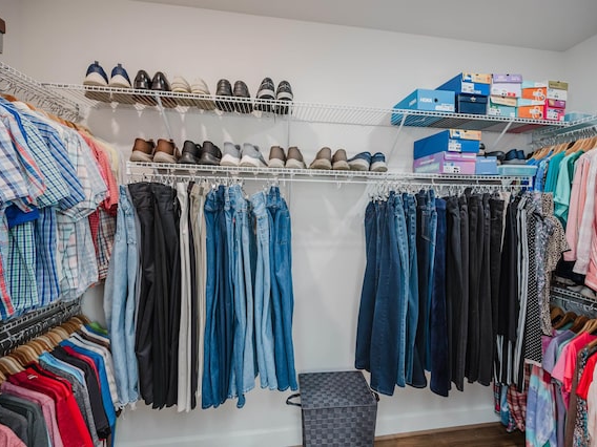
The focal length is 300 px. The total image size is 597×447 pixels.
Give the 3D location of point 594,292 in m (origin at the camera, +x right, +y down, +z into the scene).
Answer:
(1.57, 0.37, 1.54)

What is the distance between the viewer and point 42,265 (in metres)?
1.13

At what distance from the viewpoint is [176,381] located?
56.4 inches

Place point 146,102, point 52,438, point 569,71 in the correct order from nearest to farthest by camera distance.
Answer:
point 52,438 < point 146,102 < point 569,71

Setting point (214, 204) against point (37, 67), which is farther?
point (37, 67)

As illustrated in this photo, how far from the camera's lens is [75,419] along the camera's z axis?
45.8 inches

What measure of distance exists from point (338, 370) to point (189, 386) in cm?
95

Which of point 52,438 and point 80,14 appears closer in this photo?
point 52,438

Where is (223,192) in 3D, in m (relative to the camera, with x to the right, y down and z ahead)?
(-0.36, -0.15, 1.49)

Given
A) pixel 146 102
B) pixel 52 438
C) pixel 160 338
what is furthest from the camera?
pixel 146 102

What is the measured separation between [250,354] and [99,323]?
994mm

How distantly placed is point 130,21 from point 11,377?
1.84 metres

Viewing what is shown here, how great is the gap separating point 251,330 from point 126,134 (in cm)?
133

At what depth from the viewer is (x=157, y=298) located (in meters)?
1.41

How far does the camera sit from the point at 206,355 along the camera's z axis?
1.44m

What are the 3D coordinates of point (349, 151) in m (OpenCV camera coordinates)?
(0.34, -0.47, 1.97)

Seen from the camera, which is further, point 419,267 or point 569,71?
point 569,71

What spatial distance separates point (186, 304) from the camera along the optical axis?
4.71 ft

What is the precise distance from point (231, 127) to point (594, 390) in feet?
7.43

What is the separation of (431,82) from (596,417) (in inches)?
78.8

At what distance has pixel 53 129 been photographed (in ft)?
3.74

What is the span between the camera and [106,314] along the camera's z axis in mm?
1434

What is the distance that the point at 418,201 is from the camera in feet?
5.25
